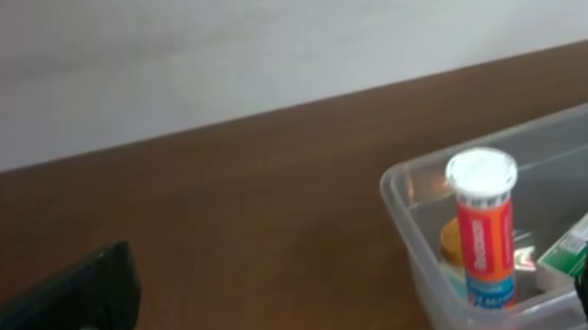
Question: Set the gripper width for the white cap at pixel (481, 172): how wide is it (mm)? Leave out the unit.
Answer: 34

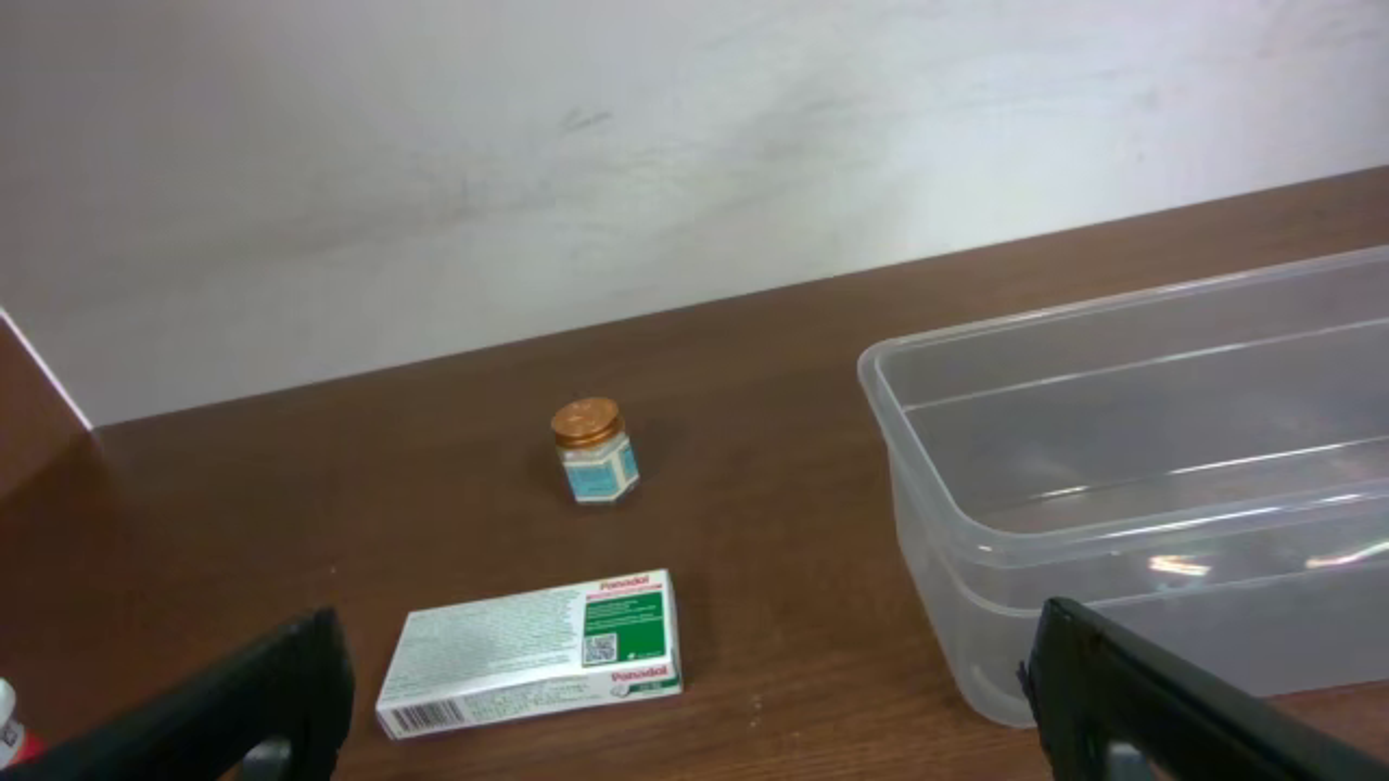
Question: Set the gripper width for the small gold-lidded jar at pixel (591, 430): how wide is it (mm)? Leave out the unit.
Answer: 37

